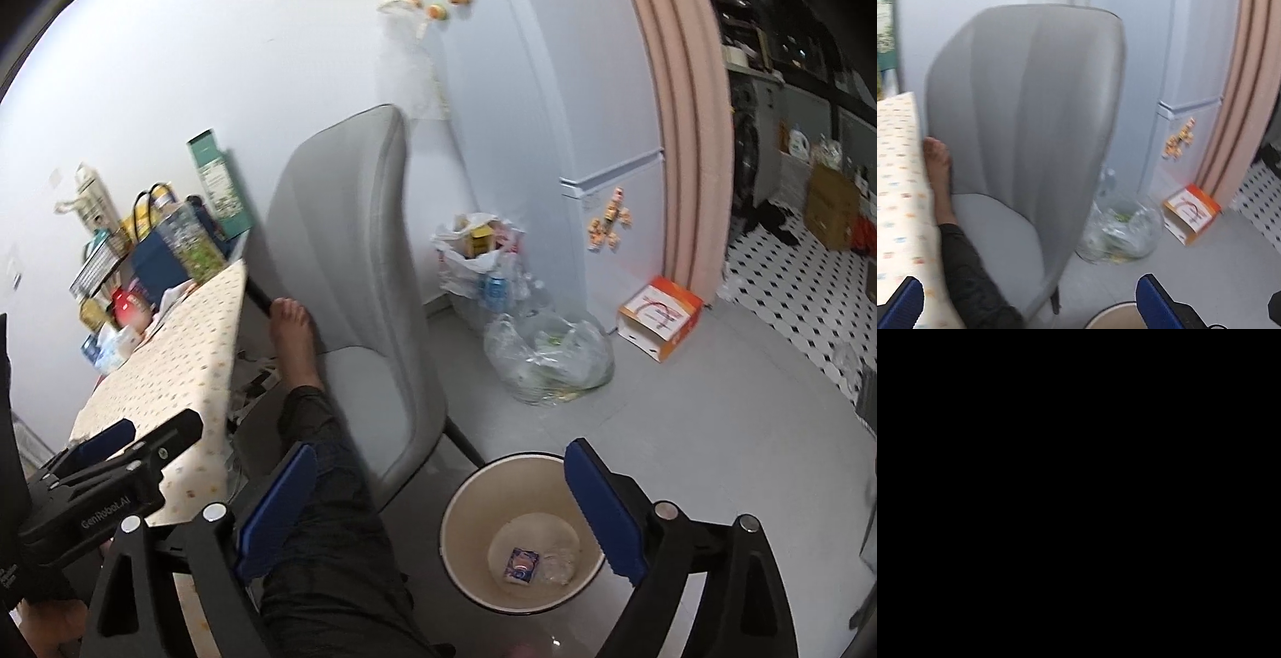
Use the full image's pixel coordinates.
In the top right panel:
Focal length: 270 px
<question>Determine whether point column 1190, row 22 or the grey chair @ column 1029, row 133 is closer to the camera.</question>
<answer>The grey chair @ column 1029, row 133 is nearer the lens.</answer>
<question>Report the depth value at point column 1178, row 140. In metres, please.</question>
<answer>0.977 metres.</answer>
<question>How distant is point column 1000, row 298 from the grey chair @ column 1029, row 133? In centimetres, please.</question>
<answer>31.2 centimetres</answer>
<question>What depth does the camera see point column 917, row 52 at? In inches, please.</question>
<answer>It's roughly 30.6 inches from the lens.</answer>
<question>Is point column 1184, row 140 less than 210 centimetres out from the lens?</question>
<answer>Yes.</answer>
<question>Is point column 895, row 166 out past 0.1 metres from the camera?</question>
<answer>Yes.</answer>
